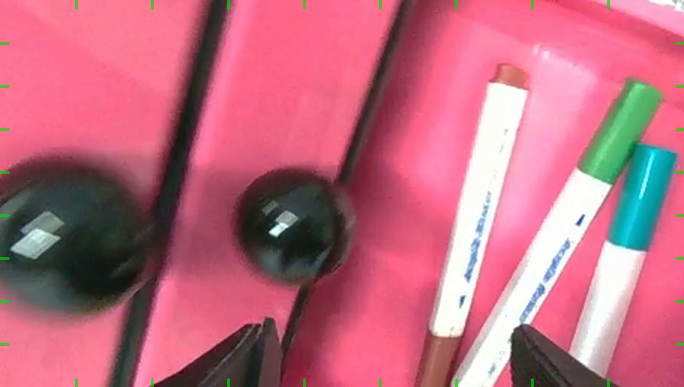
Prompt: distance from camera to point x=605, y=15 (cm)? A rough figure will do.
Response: 18

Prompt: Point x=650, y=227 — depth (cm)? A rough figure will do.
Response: 18

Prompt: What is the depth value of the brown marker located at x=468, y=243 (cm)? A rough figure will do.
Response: 21

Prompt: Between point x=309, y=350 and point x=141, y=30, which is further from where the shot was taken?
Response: point x=309, y=350

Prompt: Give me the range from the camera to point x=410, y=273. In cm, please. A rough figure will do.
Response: 24

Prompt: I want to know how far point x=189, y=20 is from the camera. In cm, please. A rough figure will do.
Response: 14

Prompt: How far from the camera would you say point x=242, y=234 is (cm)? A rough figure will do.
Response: 16

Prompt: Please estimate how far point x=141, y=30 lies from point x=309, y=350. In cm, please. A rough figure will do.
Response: 16

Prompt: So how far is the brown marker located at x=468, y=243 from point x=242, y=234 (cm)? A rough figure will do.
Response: 8

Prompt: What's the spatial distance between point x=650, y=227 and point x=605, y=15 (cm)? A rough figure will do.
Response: 6

